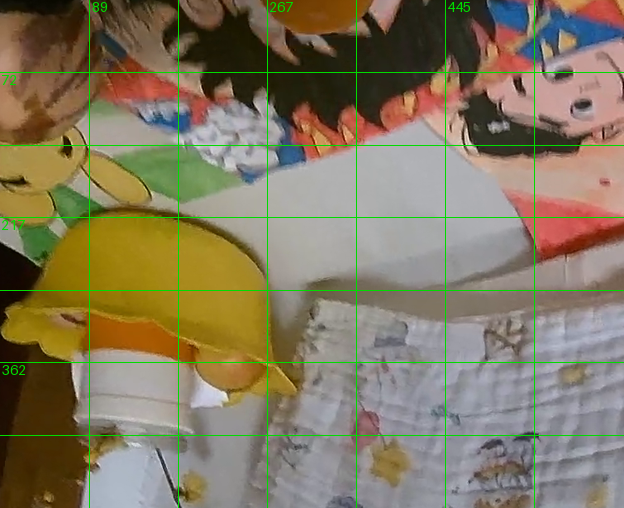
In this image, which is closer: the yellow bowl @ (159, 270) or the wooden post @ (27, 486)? The yellow bowl.
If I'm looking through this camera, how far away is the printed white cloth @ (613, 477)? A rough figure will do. 288 mm.
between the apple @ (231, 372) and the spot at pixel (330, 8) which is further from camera The apple @ (231, 372).
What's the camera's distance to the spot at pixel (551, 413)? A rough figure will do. 328 mm.
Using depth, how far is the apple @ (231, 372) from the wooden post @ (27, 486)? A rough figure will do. 229 mm.
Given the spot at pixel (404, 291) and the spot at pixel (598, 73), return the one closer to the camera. The spot at pixel (598, 73).
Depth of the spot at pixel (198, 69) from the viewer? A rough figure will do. 293 mm.
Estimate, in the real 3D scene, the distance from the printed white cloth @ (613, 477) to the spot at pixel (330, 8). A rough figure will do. 284 mm.
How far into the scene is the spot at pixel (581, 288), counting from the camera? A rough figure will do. 353 mm.
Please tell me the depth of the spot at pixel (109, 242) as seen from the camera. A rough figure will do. 401 mm.
